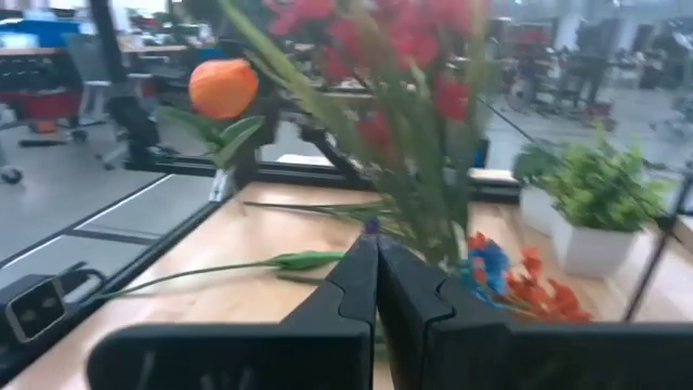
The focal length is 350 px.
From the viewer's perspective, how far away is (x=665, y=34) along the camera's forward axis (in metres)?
3.347

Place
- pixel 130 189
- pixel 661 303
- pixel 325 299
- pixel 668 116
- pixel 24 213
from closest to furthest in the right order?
1. pixel 325 299
2. pixel 661 303
3. pixel 24 213
4. pixel 130 189
5. pixel 668 116

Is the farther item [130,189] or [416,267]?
[130,189]

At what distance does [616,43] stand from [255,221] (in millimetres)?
4401

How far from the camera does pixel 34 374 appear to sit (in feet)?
0.959

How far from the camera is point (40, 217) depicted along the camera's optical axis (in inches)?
87.40

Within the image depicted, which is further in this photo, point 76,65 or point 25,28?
point 76,65

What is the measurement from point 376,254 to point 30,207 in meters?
3.099

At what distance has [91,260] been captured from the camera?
71.77 inches

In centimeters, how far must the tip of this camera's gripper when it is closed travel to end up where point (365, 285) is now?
3.9

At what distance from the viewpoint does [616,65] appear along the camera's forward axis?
355.0cm

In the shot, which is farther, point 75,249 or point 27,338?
point 75,249

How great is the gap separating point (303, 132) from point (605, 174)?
0.341m

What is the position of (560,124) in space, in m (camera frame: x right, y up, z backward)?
(2.333, 0.743, -3.783)

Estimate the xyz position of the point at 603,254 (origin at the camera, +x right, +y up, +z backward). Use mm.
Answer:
(302, -72, -407)

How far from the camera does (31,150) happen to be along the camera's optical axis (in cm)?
348.6

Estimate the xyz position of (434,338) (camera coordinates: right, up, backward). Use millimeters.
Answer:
(15, -25, -60)

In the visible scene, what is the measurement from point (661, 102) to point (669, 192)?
4236mm

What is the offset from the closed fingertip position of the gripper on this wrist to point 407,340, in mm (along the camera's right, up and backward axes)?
(3, -14, 32)

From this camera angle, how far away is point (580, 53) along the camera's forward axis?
142.42 inches

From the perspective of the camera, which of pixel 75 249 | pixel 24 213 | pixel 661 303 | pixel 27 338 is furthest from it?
pixel 24 213

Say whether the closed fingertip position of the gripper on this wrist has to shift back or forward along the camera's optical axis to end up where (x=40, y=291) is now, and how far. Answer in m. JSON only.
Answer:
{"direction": "forward", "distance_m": 0.204}

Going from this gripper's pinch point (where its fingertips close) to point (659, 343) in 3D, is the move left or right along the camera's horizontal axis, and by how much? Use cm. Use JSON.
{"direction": "right", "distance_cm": 2.0}

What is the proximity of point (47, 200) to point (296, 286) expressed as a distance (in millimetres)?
2895

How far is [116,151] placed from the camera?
3.474 meters

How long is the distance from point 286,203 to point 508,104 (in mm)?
3970

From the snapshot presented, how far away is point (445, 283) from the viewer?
7.3 cm
